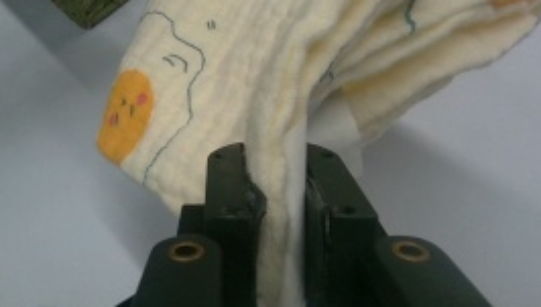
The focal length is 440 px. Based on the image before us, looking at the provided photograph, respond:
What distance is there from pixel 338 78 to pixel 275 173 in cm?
3.6

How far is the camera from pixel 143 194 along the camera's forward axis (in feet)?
0.793

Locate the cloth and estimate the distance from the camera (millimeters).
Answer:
[310, 33], 92 millimeters

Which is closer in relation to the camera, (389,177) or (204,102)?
(204,102)

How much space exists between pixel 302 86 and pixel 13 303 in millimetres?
212

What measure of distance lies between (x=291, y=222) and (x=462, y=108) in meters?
0.177

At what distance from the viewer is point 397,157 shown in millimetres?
224

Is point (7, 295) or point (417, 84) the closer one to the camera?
point (417, 84)

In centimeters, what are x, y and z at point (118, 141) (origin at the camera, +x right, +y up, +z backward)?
(-5.1, 0.4, -14.3)

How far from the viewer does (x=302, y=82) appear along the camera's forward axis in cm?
9.3

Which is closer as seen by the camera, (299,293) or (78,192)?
(299,293)

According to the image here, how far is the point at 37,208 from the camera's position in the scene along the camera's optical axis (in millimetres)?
250

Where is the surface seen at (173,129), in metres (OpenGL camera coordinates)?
(-0.029, 0.007, -0.128)

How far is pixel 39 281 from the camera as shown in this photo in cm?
22.5

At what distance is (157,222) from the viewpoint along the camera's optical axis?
23.0 cm

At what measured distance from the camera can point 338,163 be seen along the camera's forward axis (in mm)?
95

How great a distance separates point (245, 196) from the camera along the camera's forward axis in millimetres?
83
